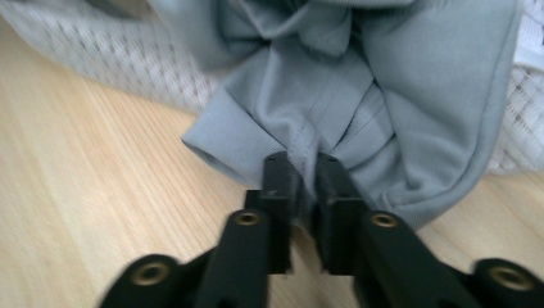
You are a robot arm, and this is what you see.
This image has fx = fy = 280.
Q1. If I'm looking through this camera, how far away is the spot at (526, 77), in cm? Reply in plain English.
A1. Close to 9.5 centimetres.

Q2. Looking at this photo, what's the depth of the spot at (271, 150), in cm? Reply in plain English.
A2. Around 9.5 centimetres.

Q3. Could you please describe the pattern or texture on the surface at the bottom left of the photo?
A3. It has a light wood-grain pattern with fine streaks.

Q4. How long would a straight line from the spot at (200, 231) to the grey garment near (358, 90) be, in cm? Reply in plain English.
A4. It comes to 8.1 centimetres.

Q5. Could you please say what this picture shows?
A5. A black gripper is pinching a smooth grey-blue piece of fabric, with a white textured material behind it, over a light wooden surface.

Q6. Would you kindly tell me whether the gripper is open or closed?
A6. Mostly closed, pinching the fabric

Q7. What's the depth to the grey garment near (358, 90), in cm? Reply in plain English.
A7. Somewhere near 10.5 centimetres.

